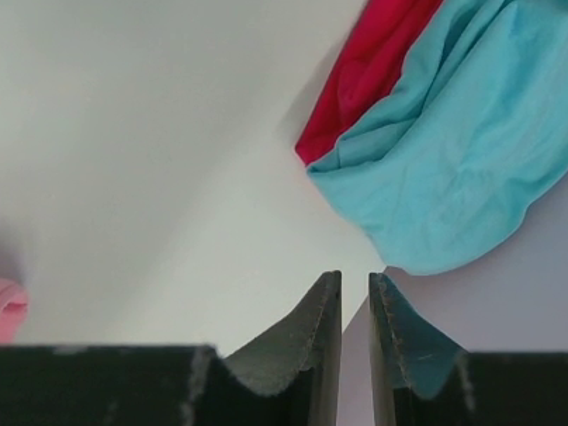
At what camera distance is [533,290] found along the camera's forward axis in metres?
0.374

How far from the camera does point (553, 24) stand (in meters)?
0.260

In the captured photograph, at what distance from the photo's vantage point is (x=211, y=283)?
0.324 meters

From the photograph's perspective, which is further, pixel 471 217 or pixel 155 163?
pixel 471 217

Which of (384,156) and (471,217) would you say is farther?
(471,217)

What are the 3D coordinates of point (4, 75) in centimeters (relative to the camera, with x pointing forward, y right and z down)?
(22.4, -10.7, -5.3)

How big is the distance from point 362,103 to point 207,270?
0.127 metres

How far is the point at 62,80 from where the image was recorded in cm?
23.5

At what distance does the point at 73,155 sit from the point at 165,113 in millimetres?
44

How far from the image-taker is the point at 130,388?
0.134ft

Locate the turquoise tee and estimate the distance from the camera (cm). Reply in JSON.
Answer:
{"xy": [477, 130], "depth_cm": 29.7}

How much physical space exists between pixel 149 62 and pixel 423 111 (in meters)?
0.131

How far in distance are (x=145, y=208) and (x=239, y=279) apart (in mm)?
80

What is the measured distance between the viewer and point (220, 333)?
34.5cm

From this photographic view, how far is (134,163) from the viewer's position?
26.7cm

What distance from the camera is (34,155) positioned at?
24.2 cm

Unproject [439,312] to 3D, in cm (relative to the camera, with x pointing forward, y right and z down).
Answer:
(41.6, 12.0, 7.7)

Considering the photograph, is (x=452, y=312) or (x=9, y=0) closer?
(x=9, y=0)
